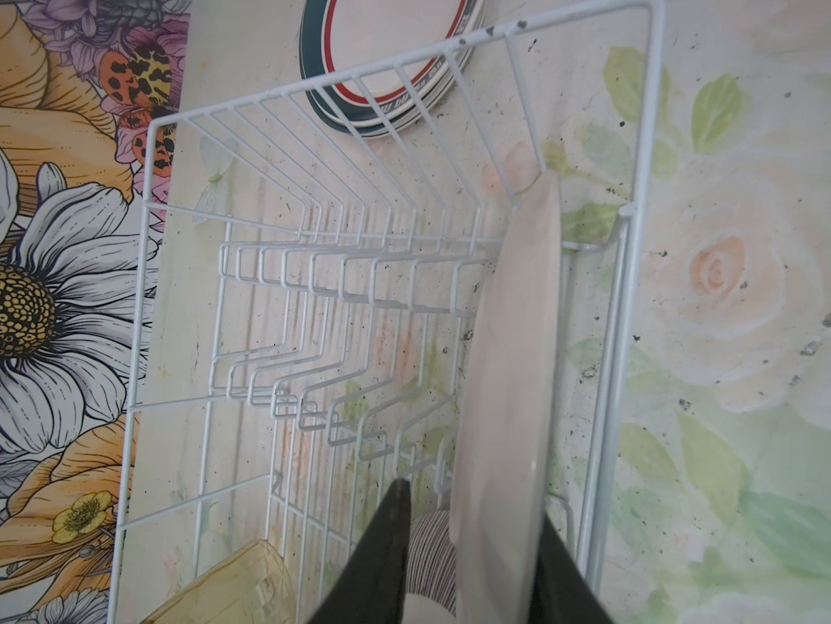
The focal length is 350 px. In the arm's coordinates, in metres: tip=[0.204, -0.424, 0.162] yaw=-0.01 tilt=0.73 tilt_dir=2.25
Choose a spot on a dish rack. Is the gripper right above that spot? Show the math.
Dish rack: pixel (363, 243)
Where the gripper would land: (570, 402)
Error right in the image ≈ -0.173 m
Error up in the image ≈ 0.114 m
Image right, in the arm's axes = (cos(yaw), sin(yaw)) = (cos(-0.01), sin(-0.01)) = (1.000, -0.010)
Image up, in the arm's axes = (-sin(yaw), cos(yaw)) = (0.010, 1.000)
Move = error right * image right + error up * image up = -0.173 * (1.000, -0.010) + 0.114 * (0.010, 1.000) = (-0.172, 0.116) m
Target = tip + move = (0.204, -0.424) + (-0.172, 0.116) = (0.032, -0.308) m
Length of the move = sqrt((-0.172)^2 + 0.116^2) = 0.207 m
Lined up (within 0.02 m)? 0.207 >= 0.02, so no
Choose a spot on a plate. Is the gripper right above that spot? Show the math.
Plate: pixel (352, 33)
Where the gripper would land: (570, 402)
Error right in the image ≈ -0.161 m
Error up in the image ≈ 0.271 m
Image right, in the arm's axes = (cos(yaw), sin(yaw)) = (cos(-0.01), sin(-0.01)) = (1.000, -0.010)
Image up, in the arm's axes = (-sin(yaw), cos(yaw)) = (0.010, 1.000)
Move = error right * image right + error up * image up = -0.161 * (1.000, -0.010) + 0.271 * (0.010, 1.000) = (-0.158, 0.273) m
Target = tip + move = (0.204, -0.424) + (-0.158, 0.273) = (0.046, -0.151) m
Length of the move = sqrt((-0.158)^2 + 0.273^2) = 0.315 m
Lined up (within 0.02 m)? 0.315 >= 0.02, so no
